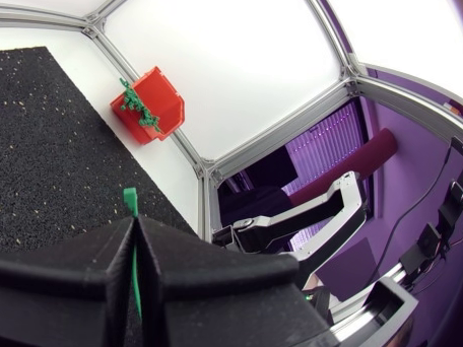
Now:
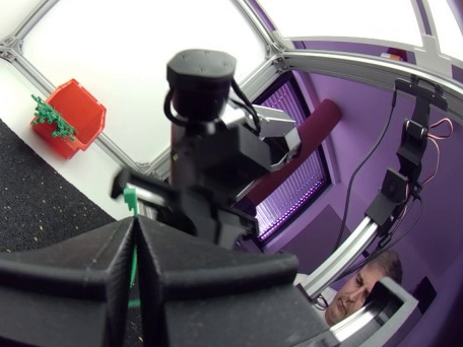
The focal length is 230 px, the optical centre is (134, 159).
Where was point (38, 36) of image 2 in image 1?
[121, 17]
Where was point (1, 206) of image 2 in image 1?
[82, 185]
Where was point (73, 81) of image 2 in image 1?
[156, 69]
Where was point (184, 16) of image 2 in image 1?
[268, 22]
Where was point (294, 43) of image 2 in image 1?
[368, 70]
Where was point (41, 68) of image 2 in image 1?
[121, 49]
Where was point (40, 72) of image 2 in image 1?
[120, 53]
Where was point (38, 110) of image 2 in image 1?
[127, 95]
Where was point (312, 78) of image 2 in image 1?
[376, 106]
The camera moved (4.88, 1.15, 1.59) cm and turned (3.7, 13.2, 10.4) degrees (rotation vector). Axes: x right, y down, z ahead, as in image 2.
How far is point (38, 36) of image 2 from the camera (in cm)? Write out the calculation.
In image 1: (121, 17)
Lens distortion: too large to triangulate
Depth by eye ~ 67.8 cm
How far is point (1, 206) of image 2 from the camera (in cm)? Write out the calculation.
In image 1: (82, 185)
Lens distortion: too large to triangulate
Depth by eye ~ 27.4 cm
